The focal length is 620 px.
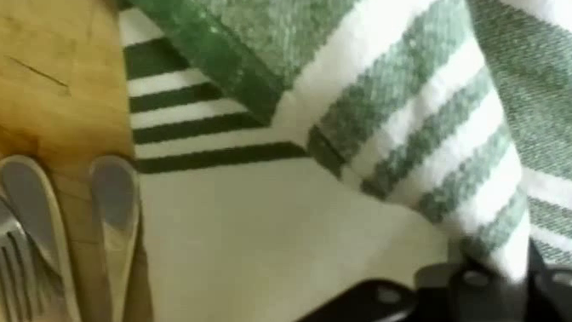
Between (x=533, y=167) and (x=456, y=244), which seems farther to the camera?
(x=533, y=167)

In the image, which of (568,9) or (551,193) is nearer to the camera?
(568,9)

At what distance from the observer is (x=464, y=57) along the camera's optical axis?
0.489 ft

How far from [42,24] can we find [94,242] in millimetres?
97

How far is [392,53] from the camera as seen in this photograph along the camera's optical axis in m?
0.150

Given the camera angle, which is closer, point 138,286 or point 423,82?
point 423,82

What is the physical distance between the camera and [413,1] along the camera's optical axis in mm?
150

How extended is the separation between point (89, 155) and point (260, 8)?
0.145m

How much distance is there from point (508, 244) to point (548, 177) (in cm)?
11.7

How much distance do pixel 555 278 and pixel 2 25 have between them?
0.233 meters

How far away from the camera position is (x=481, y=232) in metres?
0.143

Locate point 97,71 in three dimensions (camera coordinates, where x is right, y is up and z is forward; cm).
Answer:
(-7.5, 3.6, 26.6)

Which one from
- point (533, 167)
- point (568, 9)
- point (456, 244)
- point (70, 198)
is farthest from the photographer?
point (70, 198)

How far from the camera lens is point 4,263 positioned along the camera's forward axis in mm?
307

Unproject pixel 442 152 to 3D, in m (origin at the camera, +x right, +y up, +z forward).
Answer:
(0.037, 0.002, 0.144)

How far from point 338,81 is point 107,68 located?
0.459 ft

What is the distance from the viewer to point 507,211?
0.464 ft

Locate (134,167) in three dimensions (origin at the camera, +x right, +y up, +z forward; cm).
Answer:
(-6.4, -0.3, 27.8)

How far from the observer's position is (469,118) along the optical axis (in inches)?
5.71

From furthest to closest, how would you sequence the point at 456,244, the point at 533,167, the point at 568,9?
1. the point at 533,167
2. the point at 568,9
3. the point at 456,244

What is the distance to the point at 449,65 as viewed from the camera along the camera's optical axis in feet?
0.485

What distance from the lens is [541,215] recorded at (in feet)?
0.802
